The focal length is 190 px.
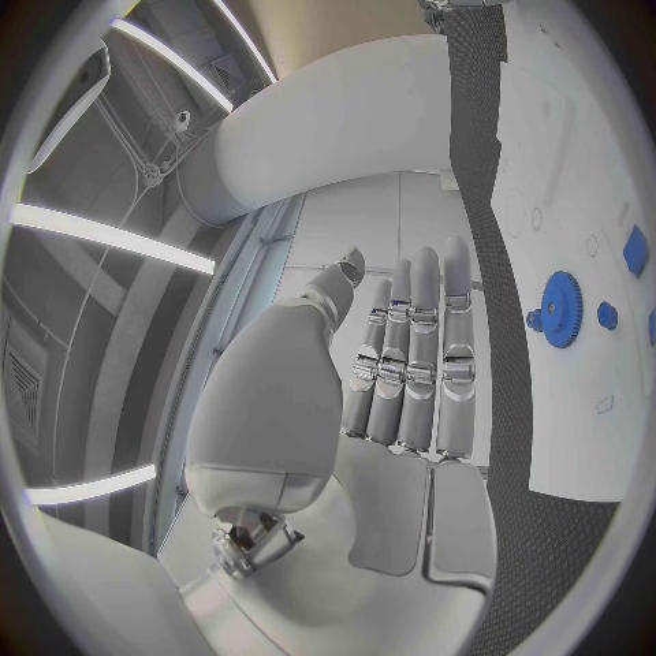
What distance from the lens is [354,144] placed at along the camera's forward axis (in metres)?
0.997

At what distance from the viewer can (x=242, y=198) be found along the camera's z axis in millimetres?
1504

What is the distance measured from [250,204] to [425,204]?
1593 millimetres

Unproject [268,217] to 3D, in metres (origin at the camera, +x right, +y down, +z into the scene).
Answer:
(-0.869, -1.240, 2.319)

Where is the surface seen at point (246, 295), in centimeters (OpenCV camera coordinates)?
(-101.0, -32.3, 207.3)

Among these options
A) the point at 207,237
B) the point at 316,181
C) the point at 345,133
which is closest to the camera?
the point at 345,133

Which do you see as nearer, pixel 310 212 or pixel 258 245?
pixel 310 212

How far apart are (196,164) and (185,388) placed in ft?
5.550

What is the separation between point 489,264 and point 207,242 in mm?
2463

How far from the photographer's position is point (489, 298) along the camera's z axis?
287 millimetres

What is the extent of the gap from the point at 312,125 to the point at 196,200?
54.92 inches

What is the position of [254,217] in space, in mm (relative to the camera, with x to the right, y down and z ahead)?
(-1015, -1189, 2185)

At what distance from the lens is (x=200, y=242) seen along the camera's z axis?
1.736 meters

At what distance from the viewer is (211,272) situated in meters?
1.366

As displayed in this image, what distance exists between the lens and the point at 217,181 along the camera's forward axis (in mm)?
1301

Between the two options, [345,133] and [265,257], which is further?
[265,257]

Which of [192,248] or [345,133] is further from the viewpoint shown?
[192,248]

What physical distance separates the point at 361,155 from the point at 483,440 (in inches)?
61.57

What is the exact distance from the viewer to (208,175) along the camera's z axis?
4.089 feet

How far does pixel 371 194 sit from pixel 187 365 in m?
2.148

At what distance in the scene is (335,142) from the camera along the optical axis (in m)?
1.011

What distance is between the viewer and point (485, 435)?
26.78 inches

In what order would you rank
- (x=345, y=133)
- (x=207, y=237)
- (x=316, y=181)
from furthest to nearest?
(x=207, y=237) → (x=316, y=181) → (x=345, y=133)
